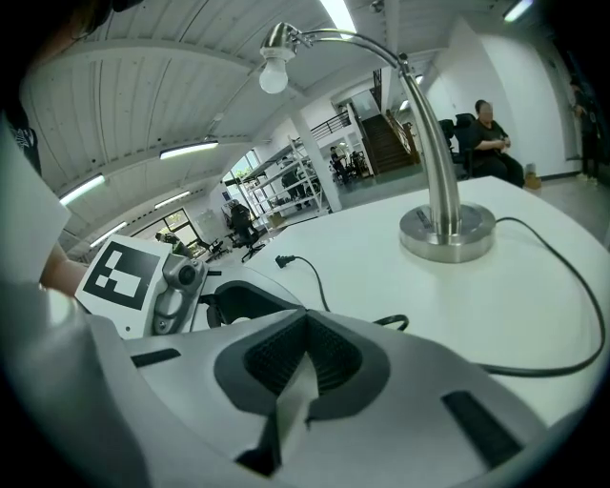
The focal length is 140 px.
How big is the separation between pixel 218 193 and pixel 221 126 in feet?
11.69

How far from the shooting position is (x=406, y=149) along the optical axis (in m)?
3.48

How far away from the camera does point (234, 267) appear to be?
15.5 cm

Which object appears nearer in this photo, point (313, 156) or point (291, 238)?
point (291, 238)

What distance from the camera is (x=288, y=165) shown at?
9.563 feet

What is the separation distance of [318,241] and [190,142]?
3.64 meters

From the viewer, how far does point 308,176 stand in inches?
112.40

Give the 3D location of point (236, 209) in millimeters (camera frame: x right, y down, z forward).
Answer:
(-1437, -660, 2797)

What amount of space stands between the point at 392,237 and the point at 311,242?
0.21m

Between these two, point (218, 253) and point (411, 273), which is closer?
point (411, 273)

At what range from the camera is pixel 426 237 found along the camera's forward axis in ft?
0.55

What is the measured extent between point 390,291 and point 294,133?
4976 mm

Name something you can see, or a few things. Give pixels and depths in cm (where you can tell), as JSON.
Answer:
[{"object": "loose plug", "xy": [282, 261], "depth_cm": 32.6}, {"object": "bulb", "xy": [273, 73]}]

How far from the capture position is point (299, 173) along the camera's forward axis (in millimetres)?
3137

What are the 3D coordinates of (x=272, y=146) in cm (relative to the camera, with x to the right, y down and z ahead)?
(-111.4, -312.7, 419.7)

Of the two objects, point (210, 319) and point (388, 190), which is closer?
point (210, 319)

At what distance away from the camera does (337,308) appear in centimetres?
17.0

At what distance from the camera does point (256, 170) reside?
3367 mm
